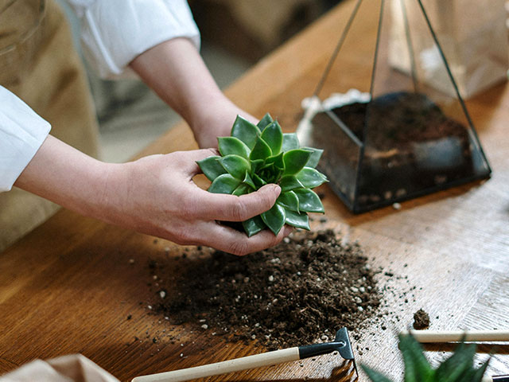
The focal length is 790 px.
The estimated length of the soil pile near <273, 290> is 0.181 m.
From the image, the width of the green succulent near <267, 167> is estimated at 0.101 m.
